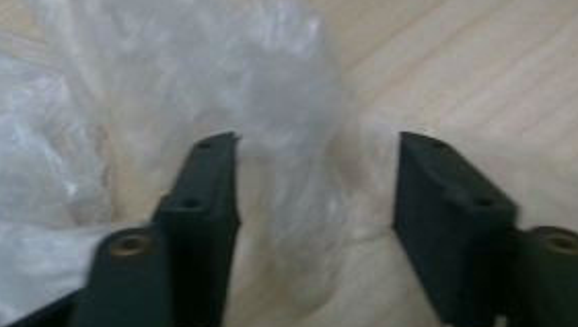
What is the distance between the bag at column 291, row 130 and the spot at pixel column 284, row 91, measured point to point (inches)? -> 0.5 in.
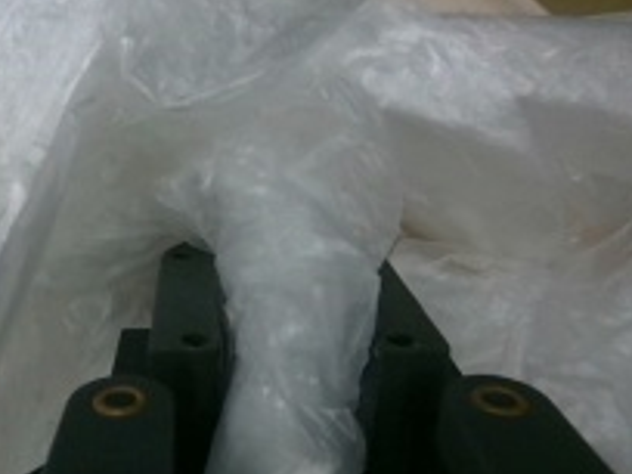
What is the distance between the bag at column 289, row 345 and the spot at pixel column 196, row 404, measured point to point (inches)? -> 0.5 in.
